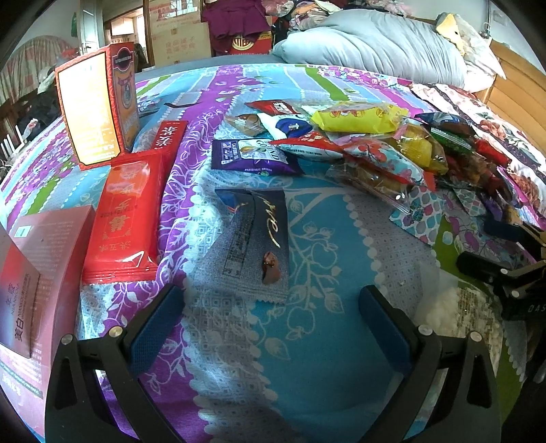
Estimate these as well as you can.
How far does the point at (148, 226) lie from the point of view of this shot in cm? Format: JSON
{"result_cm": 11.5}

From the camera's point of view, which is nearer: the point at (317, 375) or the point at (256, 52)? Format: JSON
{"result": "point at (317, 375)"}

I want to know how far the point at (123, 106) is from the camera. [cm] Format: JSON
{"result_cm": 16.1}

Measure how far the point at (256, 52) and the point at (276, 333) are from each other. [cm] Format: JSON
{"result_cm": 168.8}

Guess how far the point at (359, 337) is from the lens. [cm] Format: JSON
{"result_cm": 9.2}

